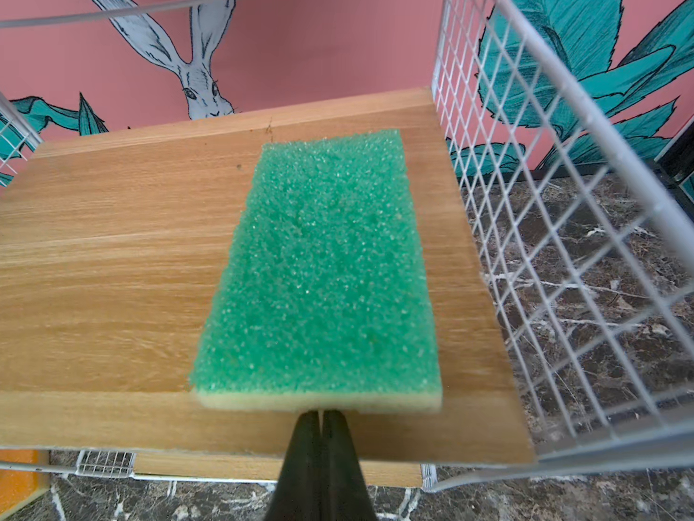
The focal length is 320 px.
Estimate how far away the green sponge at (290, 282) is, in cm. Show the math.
True size: about 7.5 cm
Opposite edges: (217, 290), (424, 268)
Apparent size = sqrt((424 - 217)^2 + (290 - 268)^2) = 208 px
Depth = focal length * true size / apparent size = 320 * 7.5 / 208 = 11.5 cm
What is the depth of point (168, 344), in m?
0.134
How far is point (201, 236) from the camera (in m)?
0.164
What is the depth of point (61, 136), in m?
0.472
